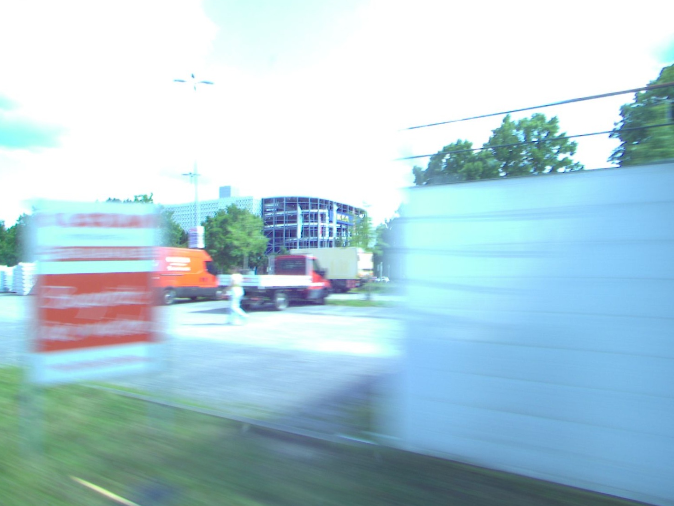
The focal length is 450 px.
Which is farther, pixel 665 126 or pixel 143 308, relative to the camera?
pixel 143 308

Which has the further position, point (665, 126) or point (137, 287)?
point (137, 287)

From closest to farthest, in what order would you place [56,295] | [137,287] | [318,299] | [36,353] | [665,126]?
[665,126] < [56,295] < [137,287] < [36,353] < [318,299]

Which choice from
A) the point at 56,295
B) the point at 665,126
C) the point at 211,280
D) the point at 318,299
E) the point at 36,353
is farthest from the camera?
the point at 211,280

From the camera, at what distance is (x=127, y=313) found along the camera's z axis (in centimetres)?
319

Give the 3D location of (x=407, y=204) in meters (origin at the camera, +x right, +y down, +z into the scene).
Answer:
(0.49, -0.32, 3.22)

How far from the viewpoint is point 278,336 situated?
34.9 ft

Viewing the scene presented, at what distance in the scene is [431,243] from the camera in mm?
3119

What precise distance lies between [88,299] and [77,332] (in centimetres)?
22

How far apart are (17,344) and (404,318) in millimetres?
8291

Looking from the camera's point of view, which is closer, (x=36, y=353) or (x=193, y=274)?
(x=36, y=353)

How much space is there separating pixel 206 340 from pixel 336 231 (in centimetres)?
5837

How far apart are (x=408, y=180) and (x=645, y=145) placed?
1703 cm

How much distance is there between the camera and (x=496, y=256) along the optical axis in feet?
9.57

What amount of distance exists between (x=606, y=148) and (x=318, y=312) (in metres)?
15.0

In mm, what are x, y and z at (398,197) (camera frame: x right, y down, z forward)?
(433, -375, 3239)

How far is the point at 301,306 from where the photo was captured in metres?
20.0

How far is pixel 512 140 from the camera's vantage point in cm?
289

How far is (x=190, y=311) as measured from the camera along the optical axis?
17.4 metres

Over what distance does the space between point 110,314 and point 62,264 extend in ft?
1.49

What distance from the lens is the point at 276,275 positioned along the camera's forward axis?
20544mm

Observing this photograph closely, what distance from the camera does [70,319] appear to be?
2982 millimetres

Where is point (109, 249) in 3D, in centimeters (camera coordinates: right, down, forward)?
(-162, -2, 313)
